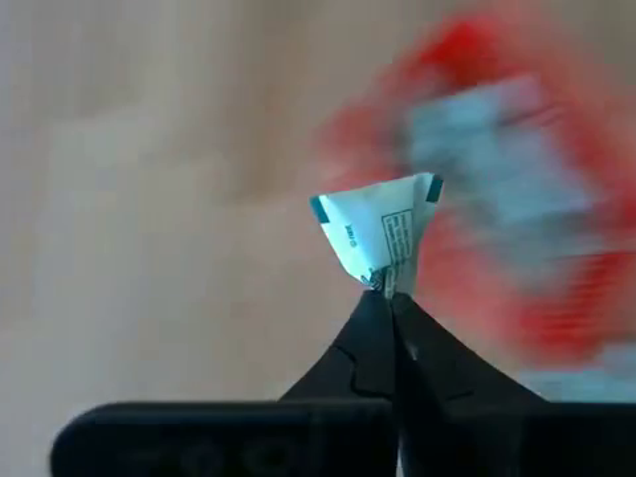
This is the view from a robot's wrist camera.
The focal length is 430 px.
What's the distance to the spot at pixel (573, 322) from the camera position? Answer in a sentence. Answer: The spot at pixel (573, 322) appears at a camera distance of 22.0 centimeters.
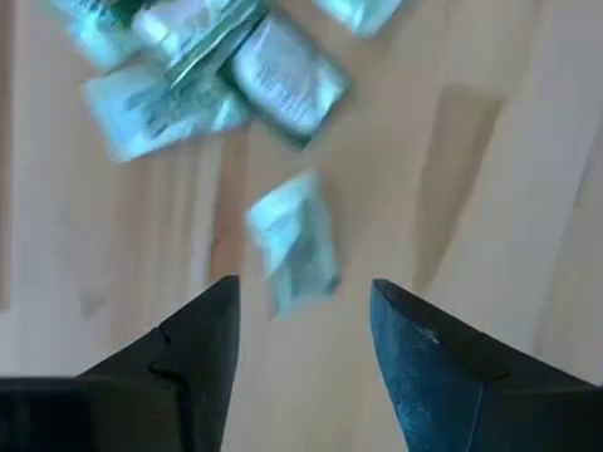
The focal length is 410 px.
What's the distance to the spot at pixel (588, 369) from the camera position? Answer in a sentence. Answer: The spot at pixel (588, 369) appears at a camera distance of 23.7 centimeters.
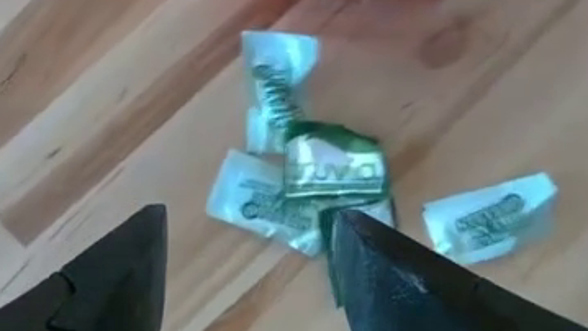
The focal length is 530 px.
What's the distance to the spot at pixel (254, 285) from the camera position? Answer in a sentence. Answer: The spot at pixel (254, 285) appears at a camera distance of 26.5 centimeters.
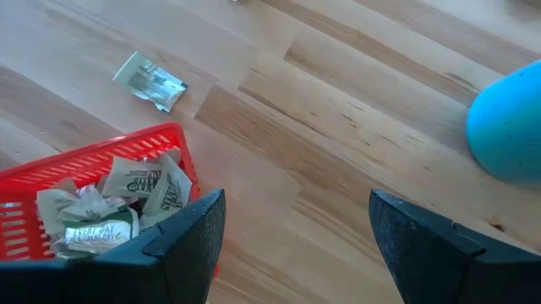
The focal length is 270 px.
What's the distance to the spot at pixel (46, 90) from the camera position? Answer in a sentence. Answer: The spot at pixel (46, 90) appears at a camera distance of 26.4 centimeters.
